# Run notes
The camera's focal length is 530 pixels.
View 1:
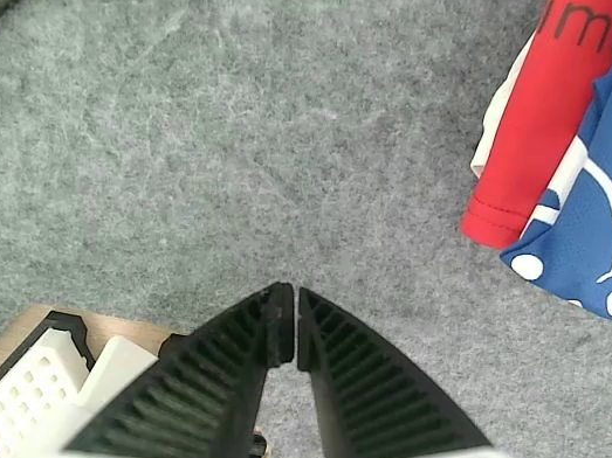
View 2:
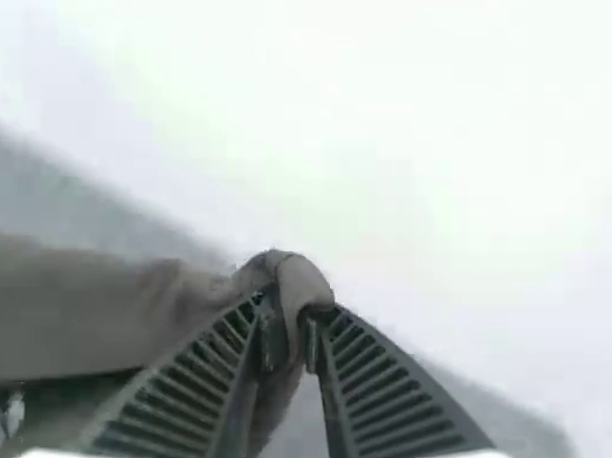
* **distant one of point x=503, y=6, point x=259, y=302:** Point x=503, y=6.
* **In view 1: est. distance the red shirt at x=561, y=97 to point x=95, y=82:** 7 inches.
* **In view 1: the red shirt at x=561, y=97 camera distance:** 7 inches.
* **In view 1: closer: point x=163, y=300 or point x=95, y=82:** Point x=95, y=82.
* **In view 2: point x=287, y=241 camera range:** 23 inches.
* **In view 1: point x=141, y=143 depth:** 9 inches.
